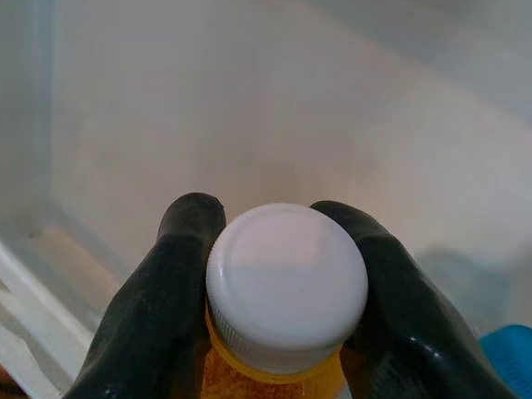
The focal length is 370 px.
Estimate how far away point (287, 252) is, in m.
0.066
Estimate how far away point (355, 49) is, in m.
0.123
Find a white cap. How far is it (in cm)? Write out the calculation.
Pixel: (287, 284)
Edge pixels: (229, 350), (336, 223)
Size in the image = sqrt((336 - 229)^2 + (350 - 223)^2) = 166 px
True size ≈ 3.1 cm
Depth = focal length * true size / size in the image = 370 * 3.1 / 166 = 6.9 cm
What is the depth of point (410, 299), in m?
0.060
